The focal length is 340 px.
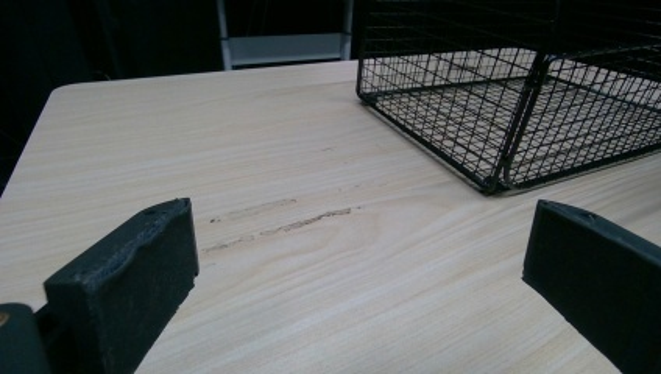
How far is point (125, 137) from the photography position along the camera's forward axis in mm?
307

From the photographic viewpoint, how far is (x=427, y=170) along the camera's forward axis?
0.275 m

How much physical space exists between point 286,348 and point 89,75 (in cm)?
167.3

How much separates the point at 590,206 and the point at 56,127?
464 millimetres

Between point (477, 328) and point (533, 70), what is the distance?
148mm

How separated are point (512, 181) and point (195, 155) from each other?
258mm

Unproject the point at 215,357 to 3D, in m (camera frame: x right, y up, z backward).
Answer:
(-0.047, -0.072, -0.141)

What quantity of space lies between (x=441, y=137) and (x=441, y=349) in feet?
0.723

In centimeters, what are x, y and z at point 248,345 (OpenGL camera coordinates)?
(-3.5, -6.9, -14.5)

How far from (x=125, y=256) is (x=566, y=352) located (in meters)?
0.176

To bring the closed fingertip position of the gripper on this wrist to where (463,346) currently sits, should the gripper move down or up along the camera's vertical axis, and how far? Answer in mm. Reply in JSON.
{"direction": "down", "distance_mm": 64}

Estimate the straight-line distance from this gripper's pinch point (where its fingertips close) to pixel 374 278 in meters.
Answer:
0.080

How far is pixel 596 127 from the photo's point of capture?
0.363m

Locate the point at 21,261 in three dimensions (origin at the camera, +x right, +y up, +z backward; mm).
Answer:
(-167, -41, -182)

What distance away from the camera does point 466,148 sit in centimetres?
28.2

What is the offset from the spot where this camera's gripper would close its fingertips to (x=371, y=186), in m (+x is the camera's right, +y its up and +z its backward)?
(0.021, 0.007, -0.141)

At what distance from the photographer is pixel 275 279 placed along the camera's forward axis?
17.6 cm

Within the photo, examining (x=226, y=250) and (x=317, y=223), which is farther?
(x=317, y=223)

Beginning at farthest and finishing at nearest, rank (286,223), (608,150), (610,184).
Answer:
(608,150)
(610,184)
(286,223)

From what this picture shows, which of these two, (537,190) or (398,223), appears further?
(537,190)

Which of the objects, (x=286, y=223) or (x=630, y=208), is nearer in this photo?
(x=286, y=223)

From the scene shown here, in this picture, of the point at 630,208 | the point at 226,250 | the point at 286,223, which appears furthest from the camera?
the point at 630,208

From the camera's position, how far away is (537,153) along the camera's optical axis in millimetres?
299

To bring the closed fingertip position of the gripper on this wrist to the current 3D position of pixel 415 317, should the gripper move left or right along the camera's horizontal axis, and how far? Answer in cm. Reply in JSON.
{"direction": "right", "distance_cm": 3.0}

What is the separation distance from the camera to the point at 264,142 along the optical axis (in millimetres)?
307

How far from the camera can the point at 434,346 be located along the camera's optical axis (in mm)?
147

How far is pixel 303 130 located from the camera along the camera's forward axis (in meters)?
0.333
